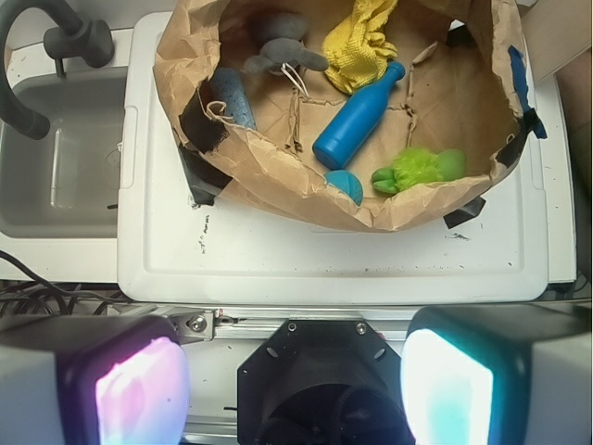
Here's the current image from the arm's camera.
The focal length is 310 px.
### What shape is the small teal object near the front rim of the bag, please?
Round, like a ball

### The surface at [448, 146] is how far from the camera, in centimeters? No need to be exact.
28 cm.

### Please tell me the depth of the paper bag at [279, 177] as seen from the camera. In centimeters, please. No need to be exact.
17 cm.

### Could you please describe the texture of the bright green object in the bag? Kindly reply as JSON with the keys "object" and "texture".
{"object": "bright green object", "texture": "fuzzy"}

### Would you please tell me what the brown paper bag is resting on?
The brown paper bag is resting on a white surface next to the sink.

